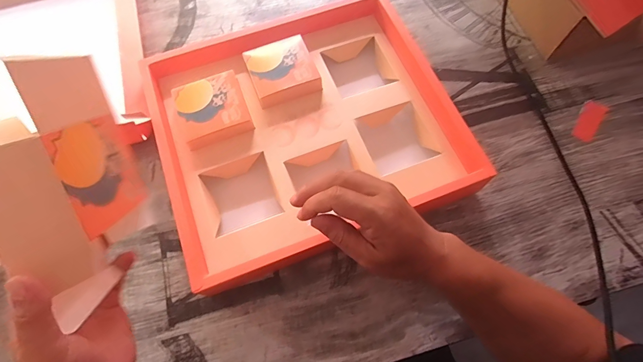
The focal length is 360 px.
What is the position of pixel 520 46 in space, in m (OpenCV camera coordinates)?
(0.308, -0.209, 0.557)

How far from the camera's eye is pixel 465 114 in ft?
1.718

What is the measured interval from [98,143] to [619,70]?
67.6cm

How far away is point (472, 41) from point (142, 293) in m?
0.588

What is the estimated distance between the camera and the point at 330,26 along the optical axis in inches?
21.45

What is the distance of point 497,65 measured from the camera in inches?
21.50

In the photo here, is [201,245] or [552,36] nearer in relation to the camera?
[201,245]

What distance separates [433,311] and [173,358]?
0.300 meters

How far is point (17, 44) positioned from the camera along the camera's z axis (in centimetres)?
56.7

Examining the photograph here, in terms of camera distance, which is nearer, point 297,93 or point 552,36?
point 297,93

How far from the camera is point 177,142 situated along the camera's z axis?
45.5 cm

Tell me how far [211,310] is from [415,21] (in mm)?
520

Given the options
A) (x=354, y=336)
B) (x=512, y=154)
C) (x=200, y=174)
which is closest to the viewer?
(x=354, y=336)

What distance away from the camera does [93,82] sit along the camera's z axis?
12.06 inches

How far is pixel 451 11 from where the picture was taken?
1.932 feet

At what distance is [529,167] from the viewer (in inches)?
19.19

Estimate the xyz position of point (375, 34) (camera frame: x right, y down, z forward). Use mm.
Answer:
(80, -217, 532)

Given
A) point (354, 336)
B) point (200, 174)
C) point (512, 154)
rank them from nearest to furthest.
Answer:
point (354, 336) → point (200, 174) → point (512, 154)

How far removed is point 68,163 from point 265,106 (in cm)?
25.6

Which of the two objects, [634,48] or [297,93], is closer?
[297,93]

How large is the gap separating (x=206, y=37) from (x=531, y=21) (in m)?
0.506

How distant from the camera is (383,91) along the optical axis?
0.494 m

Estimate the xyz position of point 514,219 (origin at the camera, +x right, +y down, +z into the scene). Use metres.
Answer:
(0.245, 0.049, 0.456)
